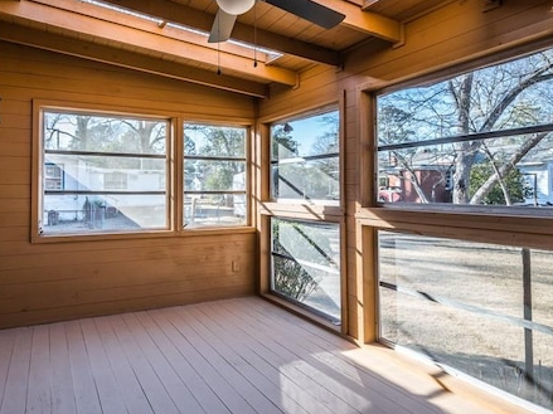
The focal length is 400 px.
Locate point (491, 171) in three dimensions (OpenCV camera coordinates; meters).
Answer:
(1.32, -0.23, 2.58)

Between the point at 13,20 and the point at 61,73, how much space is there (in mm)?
667

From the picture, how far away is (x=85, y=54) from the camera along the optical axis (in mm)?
3479

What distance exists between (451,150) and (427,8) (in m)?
1.00

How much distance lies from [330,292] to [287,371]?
1149 millimetres

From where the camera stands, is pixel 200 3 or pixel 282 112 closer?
pixel 200 3

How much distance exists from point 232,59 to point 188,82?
2.34 ft

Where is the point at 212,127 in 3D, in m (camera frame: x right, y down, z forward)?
(-0.77, -0.95, 4.67)

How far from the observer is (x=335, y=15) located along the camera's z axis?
83.3 inches

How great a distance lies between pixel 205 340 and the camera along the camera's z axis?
3.50 m

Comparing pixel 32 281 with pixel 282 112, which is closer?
pixel 32 281

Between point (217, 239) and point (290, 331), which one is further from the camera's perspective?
point (217, 239)

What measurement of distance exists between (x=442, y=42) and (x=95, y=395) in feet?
10.6

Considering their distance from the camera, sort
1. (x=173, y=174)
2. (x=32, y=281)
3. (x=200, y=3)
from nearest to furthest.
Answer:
(x=200, y=3) → (x=32, y=281) → (x=173, y=174)

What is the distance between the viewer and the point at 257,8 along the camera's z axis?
2.85 metres

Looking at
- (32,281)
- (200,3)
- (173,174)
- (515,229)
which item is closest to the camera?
(515,229)

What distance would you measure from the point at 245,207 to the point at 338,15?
3.13 meters

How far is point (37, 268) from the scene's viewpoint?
3.69 metres

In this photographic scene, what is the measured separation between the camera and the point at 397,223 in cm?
313

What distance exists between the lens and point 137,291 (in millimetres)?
4183

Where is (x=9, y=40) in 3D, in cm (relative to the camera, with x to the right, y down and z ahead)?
(-233, -145, 322)

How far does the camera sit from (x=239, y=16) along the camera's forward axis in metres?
3.01

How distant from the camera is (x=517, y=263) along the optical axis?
2499 millimetres
